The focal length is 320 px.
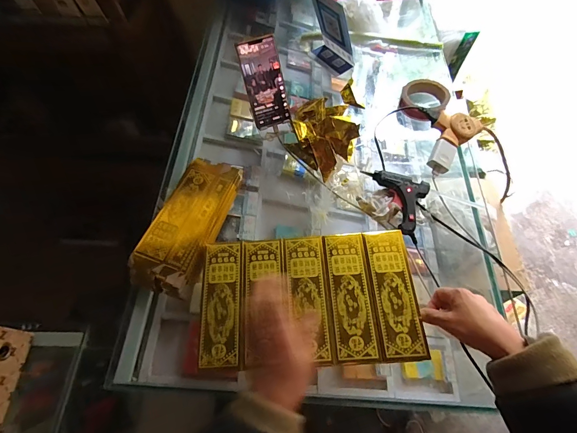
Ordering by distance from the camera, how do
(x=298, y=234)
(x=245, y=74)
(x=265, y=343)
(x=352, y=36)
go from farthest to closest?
(x=352, y=36), (x=298, y=234), (x=245, y=74), (x=265, y=343)

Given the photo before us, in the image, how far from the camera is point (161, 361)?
523 millimetres

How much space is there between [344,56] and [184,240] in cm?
57.7

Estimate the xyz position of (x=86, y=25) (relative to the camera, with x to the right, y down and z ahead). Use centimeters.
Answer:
(-57.6, -54.7, 91.6)

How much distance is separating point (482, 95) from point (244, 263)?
1542mm

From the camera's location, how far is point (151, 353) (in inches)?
20.42

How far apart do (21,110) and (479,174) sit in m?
1.829

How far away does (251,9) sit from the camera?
0.925 m

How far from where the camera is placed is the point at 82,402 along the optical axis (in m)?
0.684

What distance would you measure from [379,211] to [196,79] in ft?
1.894

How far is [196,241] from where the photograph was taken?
1.802 feet

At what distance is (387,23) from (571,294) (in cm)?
124.2

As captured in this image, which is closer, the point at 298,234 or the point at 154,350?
the point at 154,350

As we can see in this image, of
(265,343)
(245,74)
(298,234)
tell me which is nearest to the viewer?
(265,343)

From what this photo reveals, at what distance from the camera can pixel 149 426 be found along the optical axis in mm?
678

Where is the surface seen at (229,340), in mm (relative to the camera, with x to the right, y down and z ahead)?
(-85, 178, 461)

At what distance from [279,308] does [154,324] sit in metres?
0.261

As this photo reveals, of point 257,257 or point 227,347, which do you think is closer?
point 227,347

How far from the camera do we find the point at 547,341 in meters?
0.339

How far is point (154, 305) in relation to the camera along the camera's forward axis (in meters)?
0.544

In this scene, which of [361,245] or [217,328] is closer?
[217,328]

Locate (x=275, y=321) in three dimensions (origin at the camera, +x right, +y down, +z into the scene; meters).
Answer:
(-0.016, 0.130, 0.396)

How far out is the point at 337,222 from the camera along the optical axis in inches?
29.01
